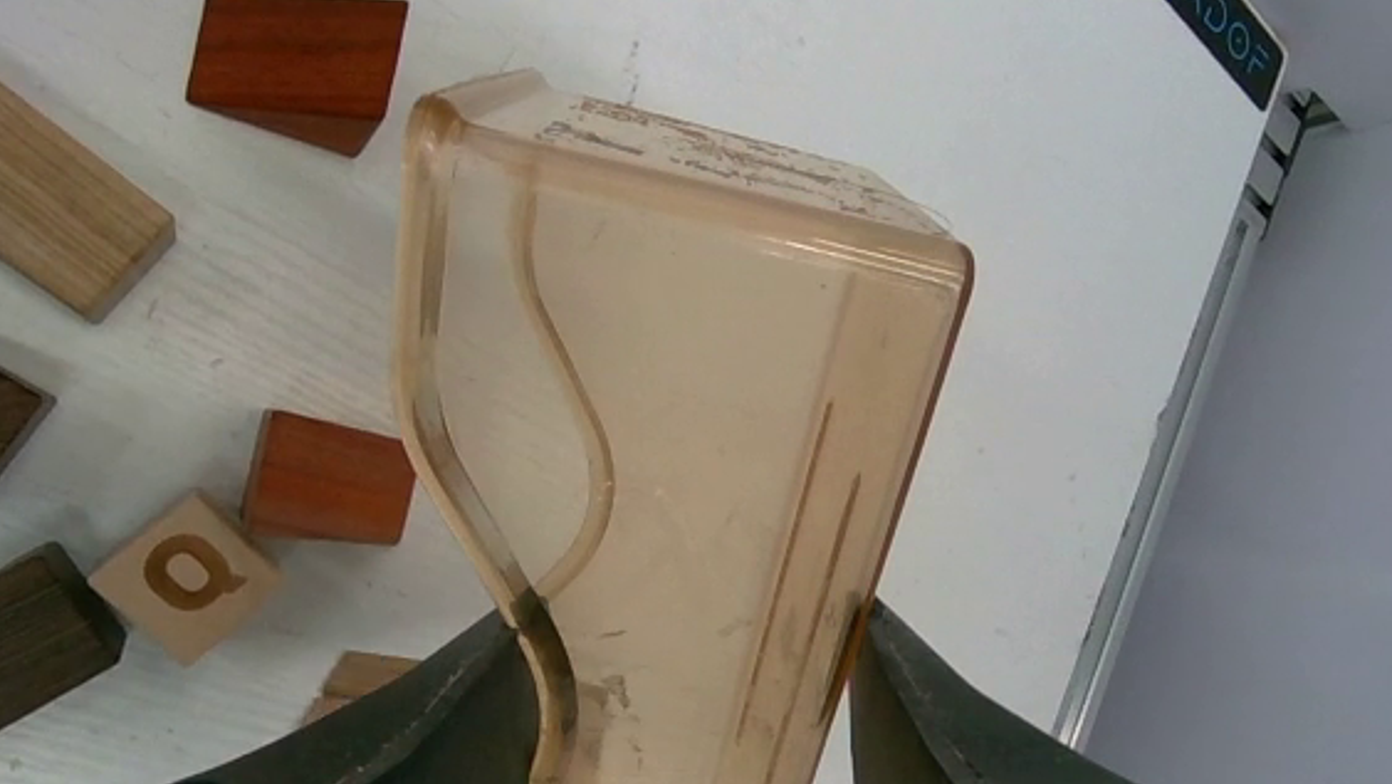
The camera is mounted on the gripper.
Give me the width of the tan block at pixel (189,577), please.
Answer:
about 3.0cm
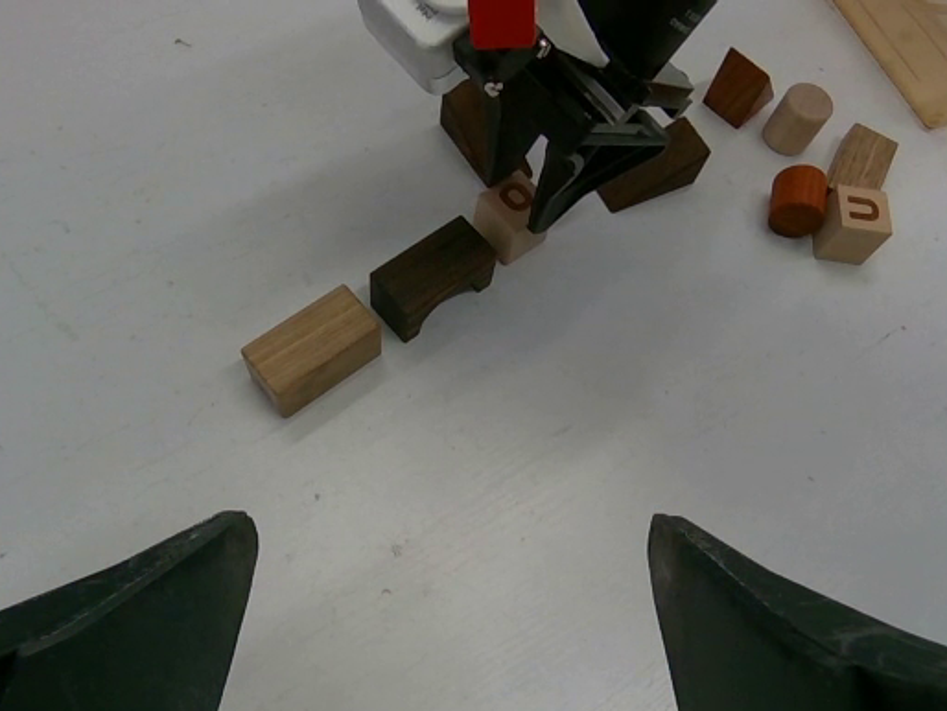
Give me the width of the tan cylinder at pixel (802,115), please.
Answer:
about 2.8cm
